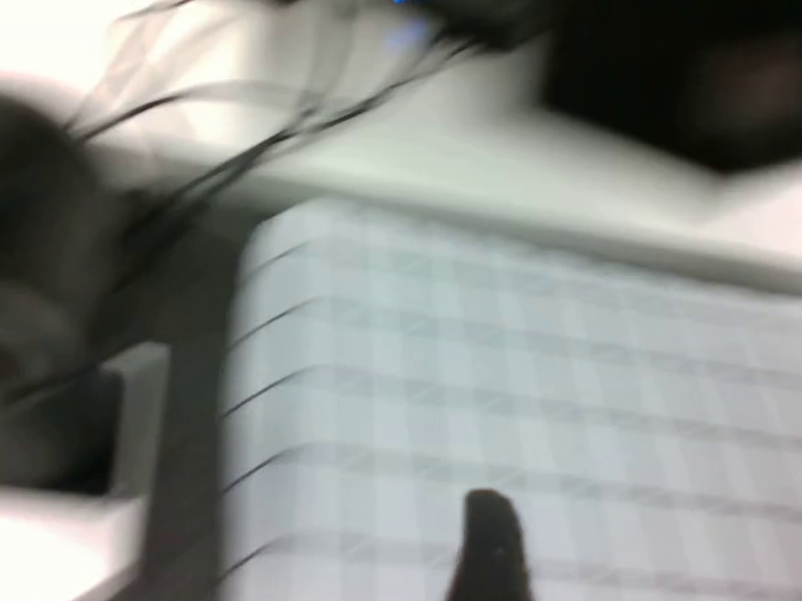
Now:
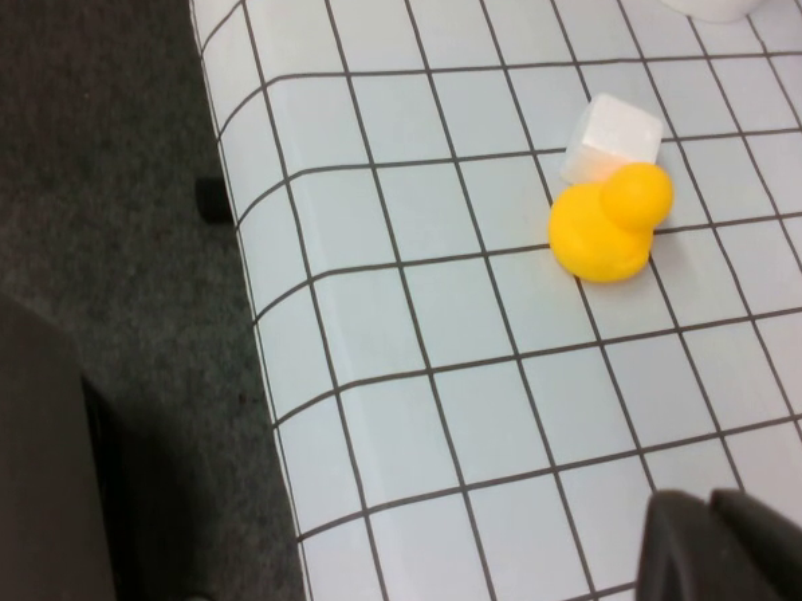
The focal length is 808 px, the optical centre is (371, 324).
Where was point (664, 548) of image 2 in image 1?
on the gripper
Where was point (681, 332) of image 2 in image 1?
out of view
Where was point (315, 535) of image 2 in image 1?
out of view
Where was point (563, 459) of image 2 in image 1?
out of view
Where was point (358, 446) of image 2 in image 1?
out of view
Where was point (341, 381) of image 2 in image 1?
out of view
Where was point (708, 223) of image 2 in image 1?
out of view
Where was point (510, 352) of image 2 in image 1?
out of view
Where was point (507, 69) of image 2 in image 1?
out of view
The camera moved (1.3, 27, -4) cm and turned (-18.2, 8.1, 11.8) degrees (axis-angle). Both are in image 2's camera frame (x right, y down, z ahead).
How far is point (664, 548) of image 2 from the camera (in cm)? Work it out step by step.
Same point in image 1: it moves with the camera, so can't triangulate
Depth by eye ≈ 10.3 cm
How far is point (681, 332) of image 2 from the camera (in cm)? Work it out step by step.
Same point in image 1: out of view, so can't triangulate
Depth by eye ≈ 38.5 cm
